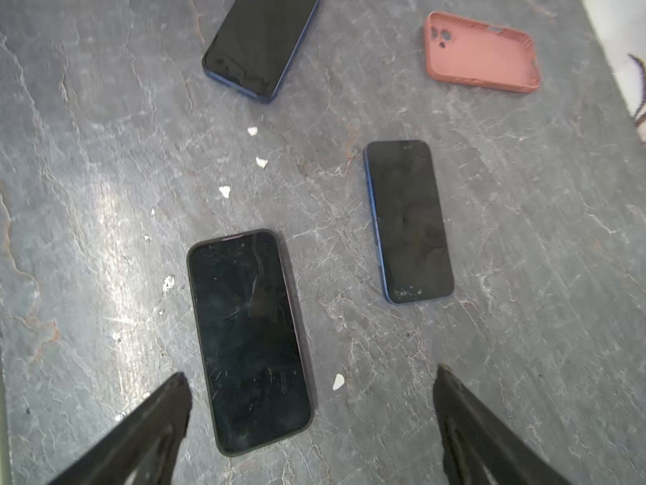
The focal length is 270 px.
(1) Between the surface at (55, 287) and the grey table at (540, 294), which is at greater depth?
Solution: the grey table at (540, 294)
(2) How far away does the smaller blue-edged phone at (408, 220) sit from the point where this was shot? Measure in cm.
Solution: approx. 26.5 centimeters
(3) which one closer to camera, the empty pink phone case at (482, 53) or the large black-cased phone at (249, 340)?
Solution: the large black-cased phone
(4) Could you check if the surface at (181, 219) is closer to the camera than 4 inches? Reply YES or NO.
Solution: NO
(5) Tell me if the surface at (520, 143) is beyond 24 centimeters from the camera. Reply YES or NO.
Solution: YES
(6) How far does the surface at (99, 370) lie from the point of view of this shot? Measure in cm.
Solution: approx. 19.3 centimeters
